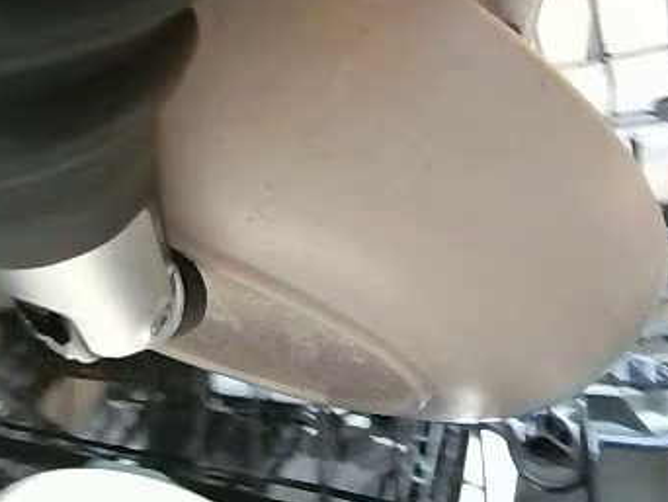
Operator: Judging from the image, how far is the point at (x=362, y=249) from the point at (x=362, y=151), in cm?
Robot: 1.6 centimetres
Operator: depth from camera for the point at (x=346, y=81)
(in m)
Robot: 0.083 metres
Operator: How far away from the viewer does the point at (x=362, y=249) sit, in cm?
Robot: 9.6 centimetres
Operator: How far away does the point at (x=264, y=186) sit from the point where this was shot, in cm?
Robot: 8.8 centimetres
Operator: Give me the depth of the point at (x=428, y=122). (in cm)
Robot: 8.7 centimetres
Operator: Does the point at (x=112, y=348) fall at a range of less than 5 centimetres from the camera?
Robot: No
